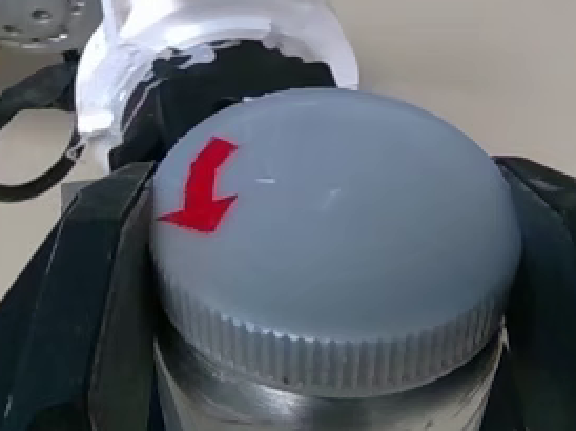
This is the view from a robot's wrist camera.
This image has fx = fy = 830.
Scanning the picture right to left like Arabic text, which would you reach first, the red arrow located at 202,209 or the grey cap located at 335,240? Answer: The grey cap
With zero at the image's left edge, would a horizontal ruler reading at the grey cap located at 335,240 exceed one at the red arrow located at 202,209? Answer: Yes
